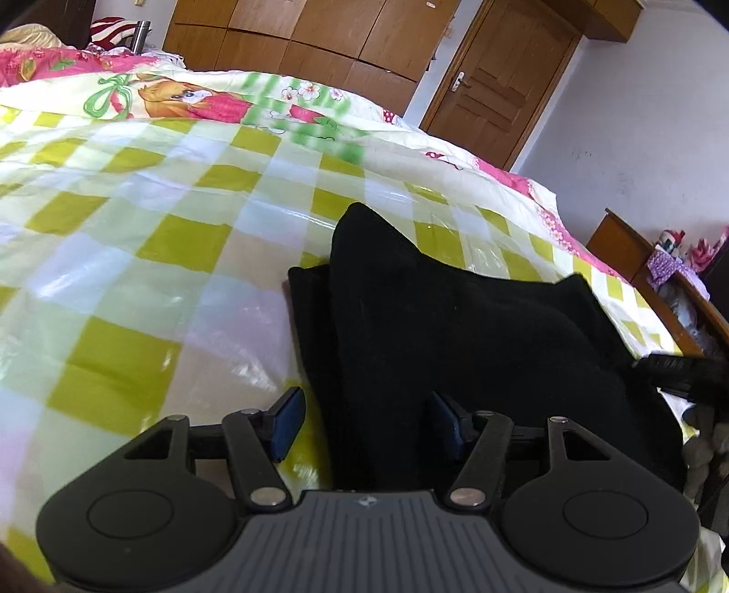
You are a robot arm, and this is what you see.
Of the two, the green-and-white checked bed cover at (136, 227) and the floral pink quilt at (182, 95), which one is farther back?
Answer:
The floral pink quilt lies farther out.
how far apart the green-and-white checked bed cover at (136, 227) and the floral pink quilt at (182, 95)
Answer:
Looks like 35.3 centimetres.
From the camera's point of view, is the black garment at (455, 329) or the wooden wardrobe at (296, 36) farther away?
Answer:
That would be the wooden wardrobe.
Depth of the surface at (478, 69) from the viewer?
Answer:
198.2 centimetres, roughly.
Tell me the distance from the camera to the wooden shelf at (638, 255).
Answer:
That's 100.9 centimetres.
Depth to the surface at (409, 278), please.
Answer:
That's 22.5 centimetres.
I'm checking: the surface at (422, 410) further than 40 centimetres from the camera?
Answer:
No
